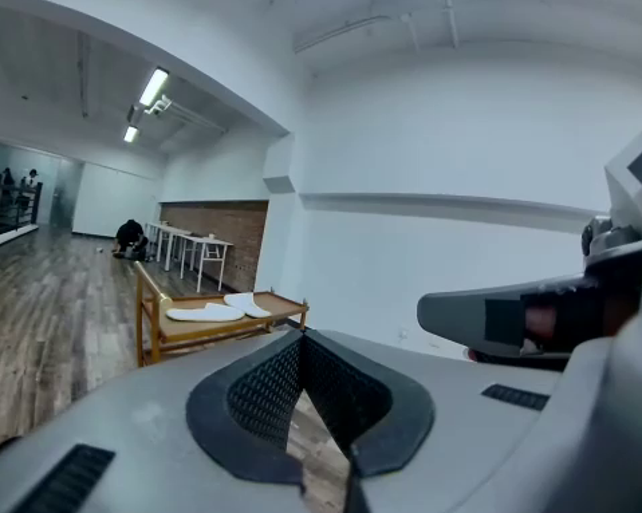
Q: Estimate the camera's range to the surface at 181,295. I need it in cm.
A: It's about 229.5cm away.
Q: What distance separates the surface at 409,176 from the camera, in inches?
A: 59.1in.
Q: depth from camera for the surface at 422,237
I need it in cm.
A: Roughly 159.7cm.
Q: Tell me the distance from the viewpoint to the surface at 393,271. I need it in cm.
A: 171.8cm from the camera.
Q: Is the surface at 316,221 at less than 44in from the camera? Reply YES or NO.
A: NO
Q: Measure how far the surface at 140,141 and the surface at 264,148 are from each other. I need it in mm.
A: About 4633mm apart.
